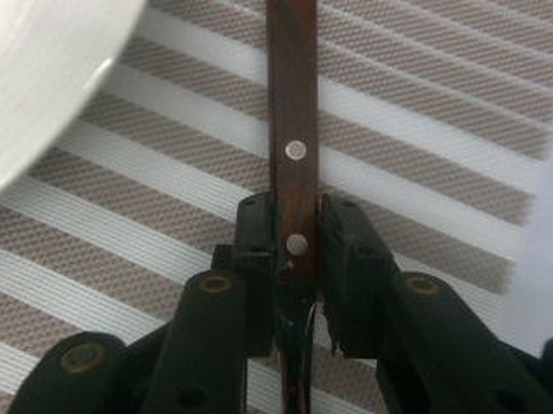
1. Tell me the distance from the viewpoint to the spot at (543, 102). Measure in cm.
13.1 cm
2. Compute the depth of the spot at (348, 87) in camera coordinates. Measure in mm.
126 mm
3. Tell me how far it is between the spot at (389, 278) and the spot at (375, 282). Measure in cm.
0.3 cm
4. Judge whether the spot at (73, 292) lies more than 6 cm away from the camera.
yes
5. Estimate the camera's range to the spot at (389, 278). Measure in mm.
72 mm
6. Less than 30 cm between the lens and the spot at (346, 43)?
yes
